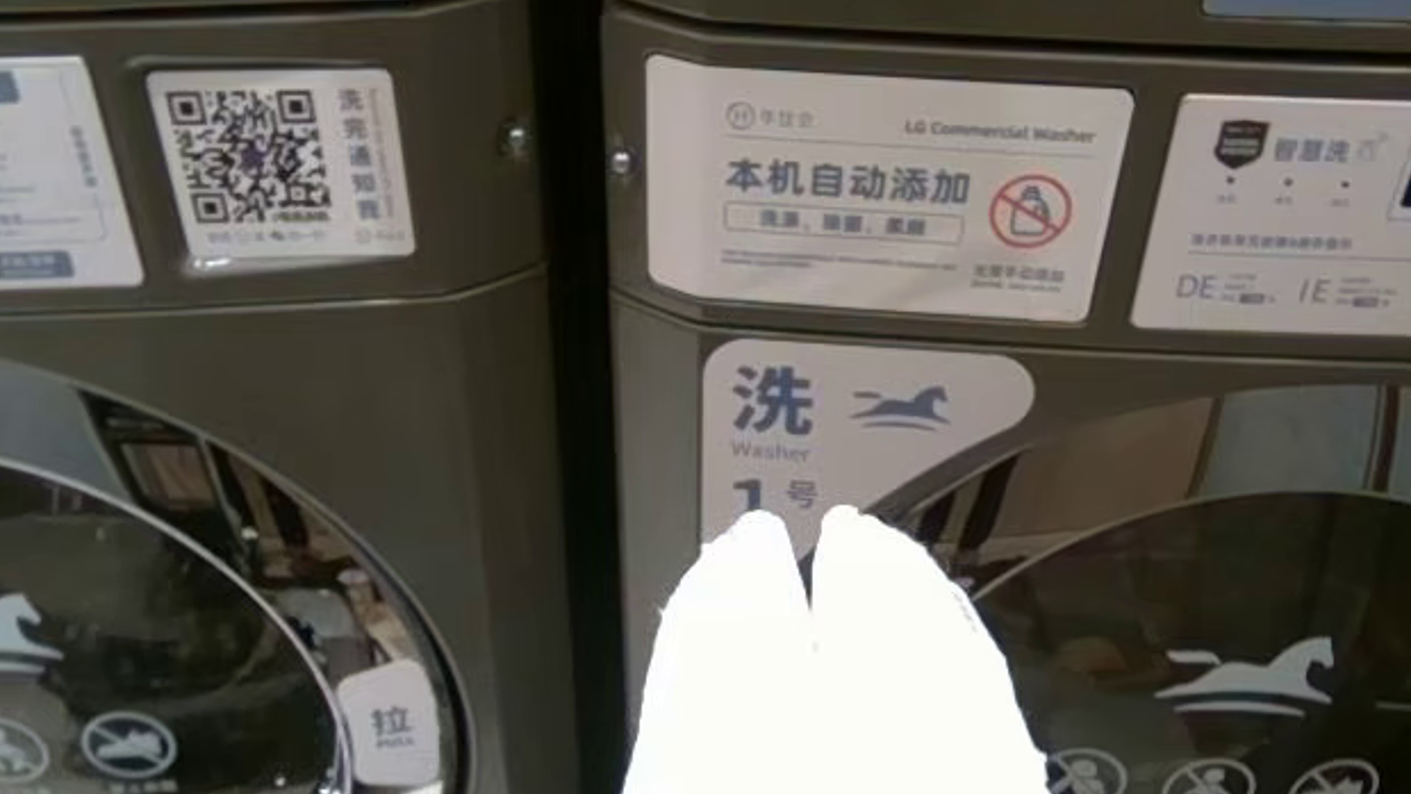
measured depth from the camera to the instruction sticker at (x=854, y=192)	24.5 inches
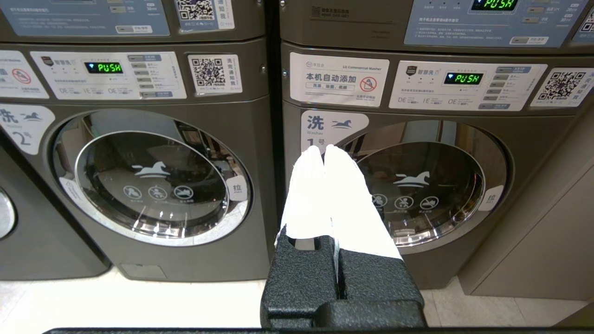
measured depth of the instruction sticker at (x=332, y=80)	24.4 inches
